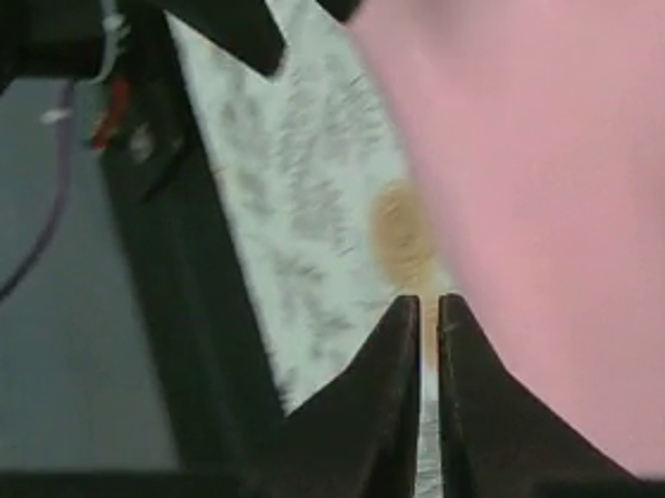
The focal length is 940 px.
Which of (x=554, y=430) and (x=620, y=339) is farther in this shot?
(x=620, y=339)

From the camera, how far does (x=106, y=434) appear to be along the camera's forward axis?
0.613 metres

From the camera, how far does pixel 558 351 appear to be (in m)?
0.292

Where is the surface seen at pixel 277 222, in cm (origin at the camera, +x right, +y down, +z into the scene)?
(-2.3, -1.2, 42.2)

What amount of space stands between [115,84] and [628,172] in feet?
1.137

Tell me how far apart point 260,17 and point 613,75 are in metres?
0.120

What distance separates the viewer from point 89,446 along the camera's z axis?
25.13 inches

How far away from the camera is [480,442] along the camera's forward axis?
88mm

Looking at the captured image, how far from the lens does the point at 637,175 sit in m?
0.260

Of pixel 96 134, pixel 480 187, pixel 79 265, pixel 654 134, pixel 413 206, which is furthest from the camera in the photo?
pixel 79 265

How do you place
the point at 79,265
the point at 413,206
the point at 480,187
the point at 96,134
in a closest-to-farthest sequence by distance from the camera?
the point at 480,187 → the point at 413,206 → the point at 96,134 → the point at 79,265

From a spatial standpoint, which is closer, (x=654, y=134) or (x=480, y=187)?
(x=654, y=134)

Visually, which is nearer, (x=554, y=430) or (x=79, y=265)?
(x=554, y=430)

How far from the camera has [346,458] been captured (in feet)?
0.279

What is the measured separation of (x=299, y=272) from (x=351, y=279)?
3.8cm

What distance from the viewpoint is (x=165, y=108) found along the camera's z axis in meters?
0.497

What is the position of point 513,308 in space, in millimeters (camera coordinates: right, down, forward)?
(60, 20, 307)

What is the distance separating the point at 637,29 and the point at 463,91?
0.243ft

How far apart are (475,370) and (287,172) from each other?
12.17 inches

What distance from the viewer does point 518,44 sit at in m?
0.293

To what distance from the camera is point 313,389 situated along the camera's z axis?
1.345ft

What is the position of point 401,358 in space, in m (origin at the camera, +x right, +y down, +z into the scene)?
(0.009, 0.013, 0.115)

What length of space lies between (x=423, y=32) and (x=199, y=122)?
0.179 meters
